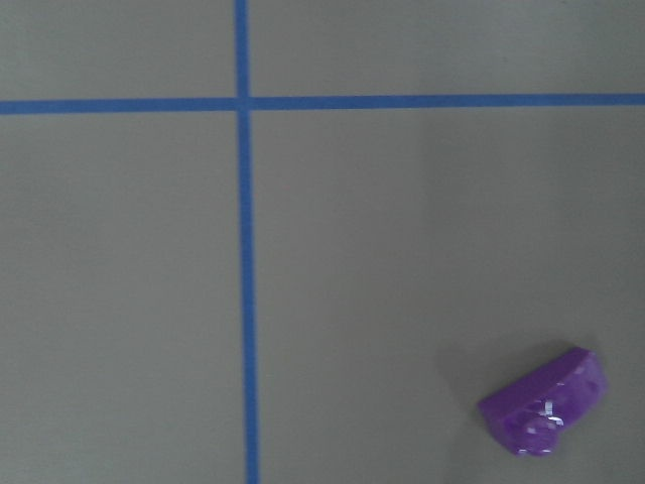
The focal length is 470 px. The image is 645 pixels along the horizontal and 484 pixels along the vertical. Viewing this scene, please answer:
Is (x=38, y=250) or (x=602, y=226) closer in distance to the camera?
(x=38, y=250)

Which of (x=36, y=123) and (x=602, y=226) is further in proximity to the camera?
(x=602, y=226)

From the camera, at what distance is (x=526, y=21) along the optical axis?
0.374 m

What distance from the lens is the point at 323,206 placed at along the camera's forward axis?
0.354 metres

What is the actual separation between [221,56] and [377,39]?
0.119m

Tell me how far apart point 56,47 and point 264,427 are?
313mm

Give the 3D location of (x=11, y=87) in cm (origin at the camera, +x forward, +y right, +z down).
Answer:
(33.0, -22.1, -11.2)

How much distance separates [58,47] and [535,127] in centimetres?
36.4

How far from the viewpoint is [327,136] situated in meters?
0.355

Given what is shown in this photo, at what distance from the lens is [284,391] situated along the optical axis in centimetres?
34.9

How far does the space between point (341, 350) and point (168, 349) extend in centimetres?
12.6

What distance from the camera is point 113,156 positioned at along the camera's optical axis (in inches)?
13.29

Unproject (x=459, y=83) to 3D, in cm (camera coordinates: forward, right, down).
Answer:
(36.7, 10.7, -12.7)

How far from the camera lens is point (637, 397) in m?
0.383

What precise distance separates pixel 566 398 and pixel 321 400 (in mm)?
177

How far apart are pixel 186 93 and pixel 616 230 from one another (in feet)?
1.164

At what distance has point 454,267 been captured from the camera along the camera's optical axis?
0.365 m

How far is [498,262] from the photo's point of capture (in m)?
0.369

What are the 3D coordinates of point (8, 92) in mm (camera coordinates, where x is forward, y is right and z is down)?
(330, -223, -108)

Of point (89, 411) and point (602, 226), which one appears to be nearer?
point (89, 411)

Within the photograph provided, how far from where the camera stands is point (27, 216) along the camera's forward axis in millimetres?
331
